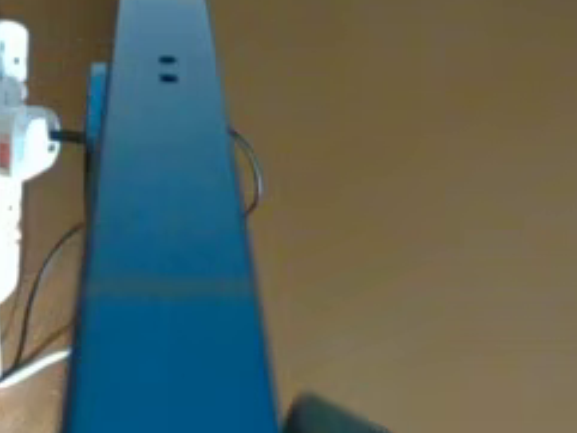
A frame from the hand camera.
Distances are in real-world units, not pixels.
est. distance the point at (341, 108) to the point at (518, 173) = 0.19 metres
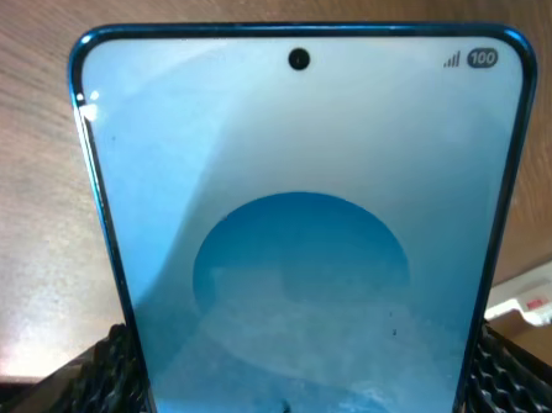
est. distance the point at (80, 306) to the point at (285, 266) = 0.29 metres
